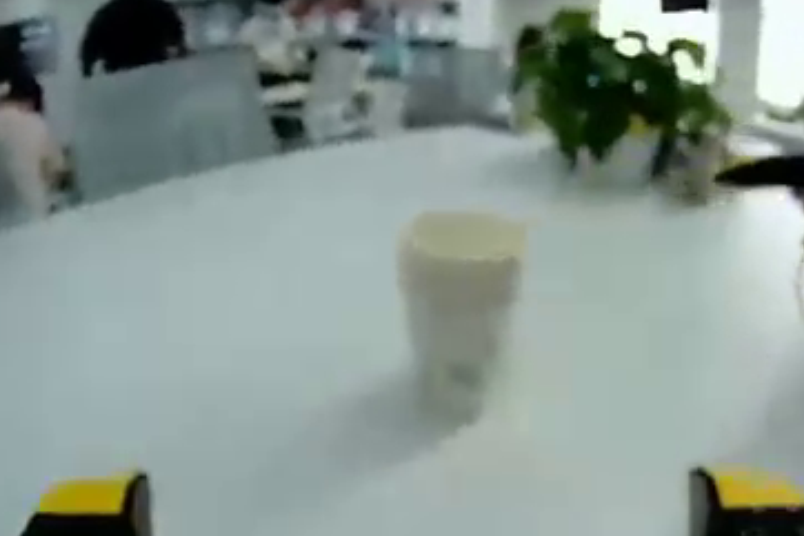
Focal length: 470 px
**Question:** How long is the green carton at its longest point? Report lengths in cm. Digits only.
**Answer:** green carton not found

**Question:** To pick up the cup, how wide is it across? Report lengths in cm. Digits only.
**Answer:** 5.5

